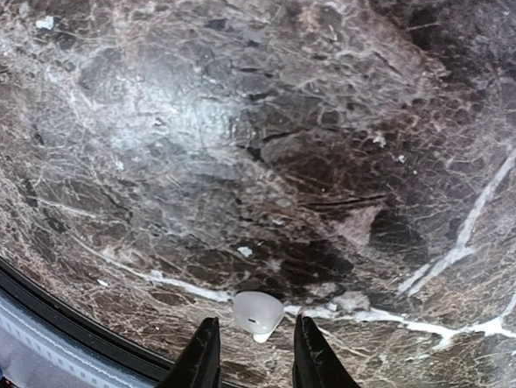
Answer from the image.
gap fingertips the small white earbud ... 0.8 centimeters
